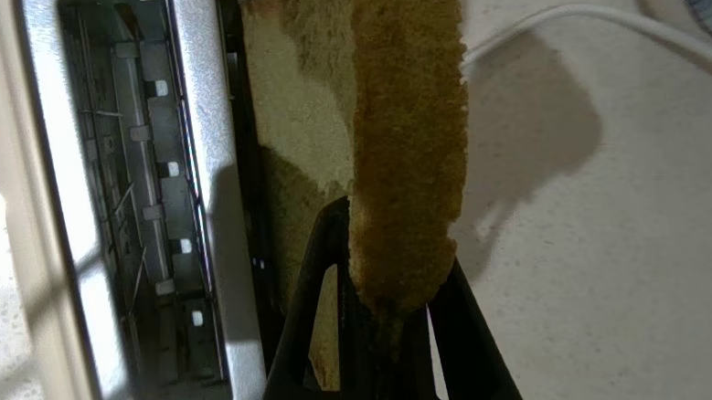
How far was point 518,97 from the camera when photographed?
1.300ft

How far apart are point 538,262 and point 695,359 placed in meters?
0.170

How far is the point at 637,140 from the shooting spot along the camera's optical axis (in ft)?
1.403

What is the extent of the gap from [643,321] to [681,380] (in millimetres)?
66

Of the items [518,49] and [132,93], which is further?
[518,49]

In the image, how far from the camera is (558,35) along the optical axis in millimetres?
399

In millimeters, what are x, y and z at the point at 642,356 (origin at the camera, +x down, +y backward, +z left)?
(120, -455, -218)

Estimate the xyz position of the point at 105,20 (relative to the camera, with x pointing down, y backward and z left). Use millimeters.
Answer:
(-47, -154, 66)

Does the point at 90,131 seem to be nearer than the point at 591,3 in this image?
Yes

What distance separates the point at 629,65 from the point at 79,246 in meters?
0.383

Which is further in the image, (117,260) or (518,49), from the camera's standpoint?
(518,49)

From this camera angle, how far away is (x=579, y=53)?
15.96 inches

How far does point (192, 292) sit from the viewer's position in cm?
16.7

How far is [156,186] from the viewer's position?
161 millimetres

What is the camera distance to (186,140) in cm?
16.2

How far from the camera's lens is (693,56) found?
433 mm

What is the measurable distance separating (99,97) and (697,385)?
1.633 ft

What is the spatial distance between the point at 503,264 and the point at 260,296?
0.873 ft

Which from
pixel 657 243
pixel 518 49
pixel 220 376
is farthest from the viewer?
pixel 657 243

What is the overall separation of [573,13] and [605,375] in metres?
0.261

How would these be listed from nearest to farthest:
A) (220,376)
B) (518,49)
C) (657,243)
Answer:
1. (220,376)
2. (518,49)
3. (657,243)

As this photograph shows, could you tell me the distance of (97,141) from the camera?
154mm

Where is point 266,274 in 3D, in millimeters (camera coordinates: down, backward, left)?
(23, -177, 28)
